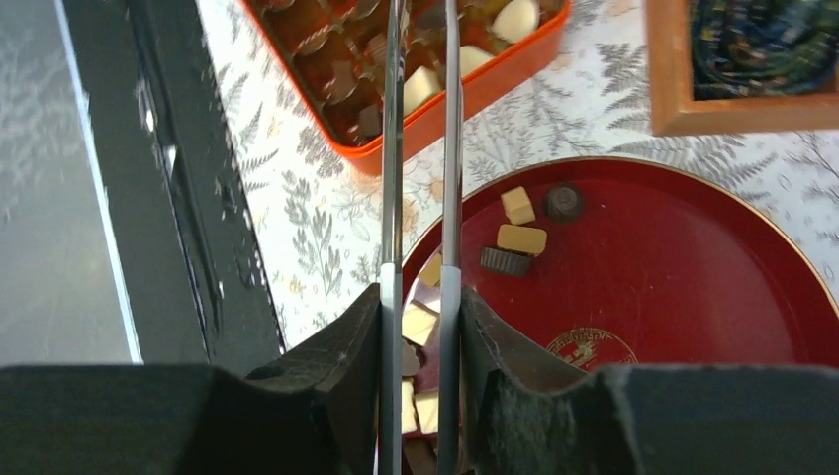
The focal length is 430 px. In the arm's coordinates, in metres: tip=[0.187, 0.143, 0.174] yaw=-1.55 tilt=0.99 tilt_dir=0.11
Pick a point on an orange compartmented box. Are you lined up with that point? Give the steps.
Orange compartmented box: pixel (325, 34)
Where the gripper would land if lowered straight down: (455, 292)
Gap right in the picture ≈ -0.090 m
Gap up in the picture ≈ 0.187 m
Picture right, in the arm's axes = (cos(yaw), sin(yaw)) = (cos(-1.55), sin(-1.55)) = (0.021, -1.000)
Picture up, in the arm's axes = (-sin(yaw), cos(yaw)) = (1.000, 0.021)
Move = gap right * picture right + gap up * picture up = -0.090 * (0.021, -1.000) + 0.187 * (1.000, 0.021) = (0.185, 0.094) m
Goal = tip + move = (0.187, 0.143) + (0.185, 0.094) = (0.372, 0.237) m
Length of the move = sqrt(0.185^2 + 0.094^2) = 0.208 m
Lined up (within 0.02 m)? 0.208 >= 0.02, so no
